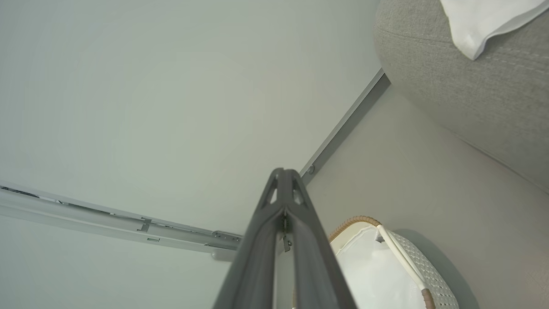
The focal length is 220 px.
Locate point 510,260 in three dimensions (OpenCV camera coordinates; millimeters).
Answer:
(365, 165, 318)

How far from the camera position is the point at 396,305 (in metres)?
0.380

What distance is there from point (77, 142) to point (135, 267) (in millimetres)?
383

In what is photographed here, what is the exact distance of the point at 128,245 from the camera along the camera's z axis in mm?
654

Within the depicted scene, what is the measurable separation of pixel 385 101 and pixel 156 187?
2.524 feet

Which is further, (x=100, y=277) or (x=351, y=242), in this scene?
(x=100, y=277)

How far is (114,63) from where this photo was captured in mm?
505

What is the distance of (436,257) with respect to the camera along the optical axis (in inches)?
15.99

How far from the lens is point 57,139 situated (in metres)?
0.577

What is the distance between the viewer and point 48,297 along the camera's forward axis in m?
0.507

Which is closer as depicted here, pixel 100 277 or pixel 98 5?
pixel 98 5

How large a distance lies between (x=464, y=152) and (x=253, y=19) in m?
0.530

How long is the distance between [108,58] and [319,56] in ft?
1.640

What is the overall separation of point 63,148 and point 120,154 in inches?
5.64

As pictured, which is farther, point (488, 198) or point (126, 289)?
point (126, 289)

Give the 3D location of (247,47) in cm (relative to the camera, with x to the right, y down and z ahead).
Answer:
(-6.5, -25.7, 53.3)

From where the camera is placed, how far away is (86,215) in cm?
68.9

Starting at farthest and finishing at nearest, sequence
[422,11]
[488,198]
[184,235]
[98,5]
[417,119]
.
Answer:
1. [184,235]
2. [417,119]
3. [98,5]
4. [488,198]
5. [422,11]

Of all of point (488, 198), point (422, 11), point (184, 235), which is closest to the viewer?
point (422, 11)

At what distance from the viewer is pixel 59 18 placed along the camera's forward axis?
43.6 cm

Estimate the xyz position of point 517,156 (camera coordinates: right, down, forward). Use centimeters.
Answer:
(23.7, 0.2, 20.2)

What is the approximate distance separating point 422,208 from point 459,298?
0.554 feet

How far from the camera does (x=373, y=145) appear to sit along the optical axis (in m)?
0.640
